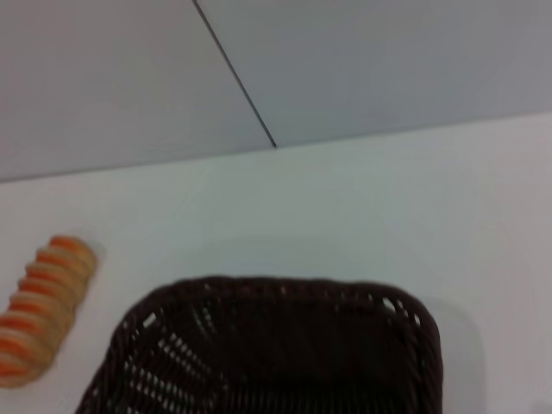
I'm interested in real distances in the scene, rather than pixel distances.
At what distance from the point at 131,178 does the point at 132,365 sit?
29.7 centimetres

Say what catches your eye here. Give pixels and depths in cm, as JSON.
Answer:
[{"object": "grey wall panel", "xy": [371, 60], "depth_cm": 41.4}, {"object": "bread", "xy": [43, 302], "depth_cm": 45.3}, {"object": "desk", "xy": [344, 207], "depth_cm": 44.4}]

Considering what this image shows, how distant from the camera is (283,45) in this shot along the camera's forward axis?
0.416 meters

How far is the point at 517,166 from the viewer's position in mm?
409

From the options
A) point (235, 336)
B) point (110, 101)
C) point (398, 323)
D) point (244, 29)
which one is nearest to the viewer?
point (398, 323)

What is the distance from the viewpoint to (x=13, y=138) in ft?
1.941

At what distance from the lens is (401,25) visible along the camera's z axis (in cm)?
38.4

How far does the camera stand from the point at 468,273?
369 millimetres

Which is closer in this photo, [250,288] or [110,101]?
[250,288]

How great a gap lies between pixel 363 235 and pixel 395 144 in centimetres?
9.9

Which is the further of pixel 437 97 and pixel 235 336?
pixel 437 97

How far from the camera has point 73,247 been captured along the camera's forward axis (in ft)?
1.610

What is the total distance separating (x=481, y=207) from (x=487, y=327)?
0.318ft

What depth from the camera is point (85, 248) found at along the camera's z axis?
0.496m

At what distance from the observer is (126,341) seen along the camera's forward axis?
0.319m

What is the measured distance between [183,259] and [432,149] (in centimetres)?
24.0

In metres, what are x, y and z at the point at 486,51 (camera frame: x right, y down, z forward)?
(0.151, -0.116, 0.390)

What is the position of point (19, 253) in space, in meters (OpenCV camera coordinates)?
(-0.283, 0.048, 0.568)
